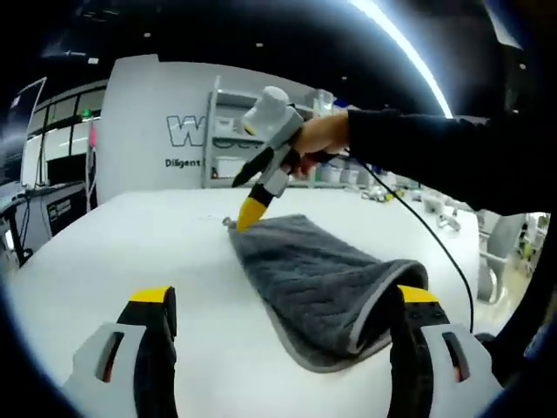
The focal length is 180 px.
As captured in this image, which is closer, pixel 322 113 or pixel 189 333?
pixel 189 333

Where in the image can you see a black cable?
[442, 245]

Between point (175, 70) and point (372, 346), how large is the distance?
322.0 cm

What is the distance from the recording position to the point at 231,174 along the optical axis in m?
2.362

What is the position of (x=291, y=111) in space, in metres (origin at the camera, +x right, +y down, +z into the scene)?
(0.014, -0.135, 0.231)

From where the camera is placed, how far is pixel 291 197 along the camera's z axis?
3.121 feet

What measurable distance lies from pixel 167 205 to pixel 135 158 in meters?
2.176

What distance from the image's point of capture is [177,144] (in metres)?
2.176

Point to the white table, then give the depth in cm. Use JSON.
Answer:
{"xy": [130, 244], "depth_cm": 26.5}

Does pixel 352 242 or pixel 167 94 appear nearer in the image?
pixel 352 242

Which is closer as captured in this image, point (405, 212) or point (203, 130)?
point (405, 212)

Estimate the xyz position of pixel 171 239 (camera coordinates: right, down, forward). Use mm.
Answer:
(-222, 63, 319)

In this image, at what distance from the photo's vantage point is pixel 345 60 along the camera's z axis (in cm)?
212.6

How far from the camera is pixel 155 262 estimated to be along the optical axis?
0.232m

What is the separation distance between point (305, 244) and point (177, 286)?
20.9 cm

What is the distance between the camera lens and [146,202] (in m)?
0.601

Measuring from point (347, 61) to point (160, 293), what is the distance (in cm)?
337.2

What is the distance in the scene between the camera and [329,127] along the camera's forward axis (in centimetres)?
24.1

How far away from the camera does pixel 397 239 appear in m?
0.422

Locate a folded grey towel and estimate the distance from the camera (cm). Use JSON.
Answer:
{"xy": [322, 279], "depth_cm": 18.8}
